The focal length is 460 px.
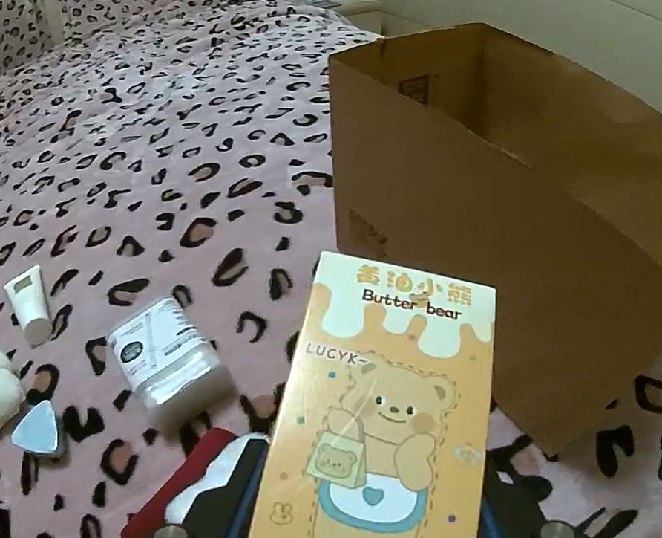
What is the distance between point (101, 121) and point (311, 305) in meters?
0.72

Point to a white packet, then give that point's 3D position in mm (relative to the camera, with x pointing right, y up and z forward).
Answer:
(169,360), at (-105, -57, 278)

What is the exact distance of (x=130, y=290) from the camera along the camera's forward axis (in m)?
0.36

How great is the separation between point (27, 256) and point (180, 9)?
1.17m

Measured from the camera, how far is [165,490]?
0.734ft

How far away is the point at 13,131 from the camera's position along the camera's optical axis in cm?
74.0

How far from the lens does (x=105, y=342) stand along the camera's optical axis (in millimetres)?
330

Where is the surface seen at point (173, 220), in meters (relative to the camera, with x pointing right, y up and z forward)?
(-0.153, 0.050, 0.424)

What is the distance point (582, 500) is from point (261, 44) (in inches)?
36.50

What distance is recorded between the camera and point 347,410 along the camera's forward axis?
0.09m

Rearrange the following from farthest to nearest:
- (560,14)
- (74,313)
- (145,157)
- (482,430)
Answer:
(560,14)
(145,157)
(74,313)
(482,430)

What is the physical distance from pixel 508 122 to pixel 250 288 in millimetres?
242

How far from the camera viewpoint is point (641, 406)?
25.9 cm

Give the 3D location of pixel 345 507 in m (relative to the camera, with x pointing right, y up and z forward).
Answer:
(0.002, -0.045, 0.079)

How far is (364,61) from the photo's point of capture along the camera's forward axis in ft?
0.86

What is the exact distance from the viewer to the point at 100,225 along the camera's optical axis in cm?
44.1

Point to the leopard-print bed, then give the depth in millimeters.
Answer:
[117, 167], 530 millimeters

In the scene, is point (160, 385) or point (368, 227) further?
point (368, 227)

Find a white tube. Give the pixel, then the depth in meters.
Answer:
[28,301], 0.349 meters

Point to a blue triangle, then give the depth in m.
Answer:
[35, 431], 0.261 m

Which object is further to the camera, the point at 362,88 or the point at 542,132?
the point at 542,132

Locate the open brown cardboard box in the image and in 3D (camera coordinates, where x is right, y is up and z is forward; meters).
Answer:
(525, 219), at (0.084, 0.023, 0.185)
